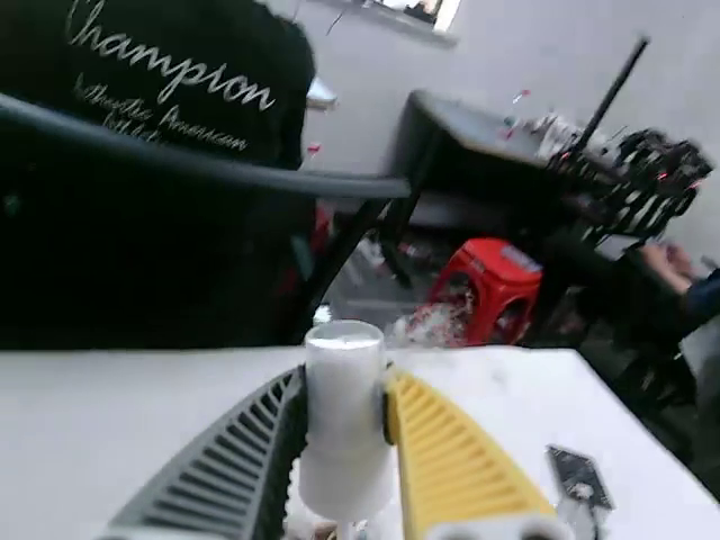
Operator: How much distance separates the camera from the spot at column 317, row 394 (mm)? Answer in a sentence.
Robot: The camera is separated from the spot at column 317, row 394 by 124 millimetres.
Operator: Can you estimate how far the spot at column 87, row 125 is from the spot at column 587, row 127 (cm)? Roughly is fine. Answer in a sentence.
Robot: The 3D distance between the spot at column 587, row 127 and the spot at column 87, row 125 comes to 208 centimetres.
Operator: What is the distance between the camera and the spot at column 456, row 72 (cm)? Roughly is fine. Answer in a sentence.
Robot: The spot at column 456, row 72 appears at a camera distance of 235 centimetres.
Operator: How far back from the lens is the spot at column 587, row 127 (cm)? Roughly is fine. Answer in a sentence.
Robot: The spot at column 587, row 127 appears at a camera distance of 210 centimetres.
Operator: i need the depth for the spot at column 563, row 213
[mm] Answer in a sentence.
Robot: The camera sees the spot at column 563, row 213 at a depth of 2154 millimetres.
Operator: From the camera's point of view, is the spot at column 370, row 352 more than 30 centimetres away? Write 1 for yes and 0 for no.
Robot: 0
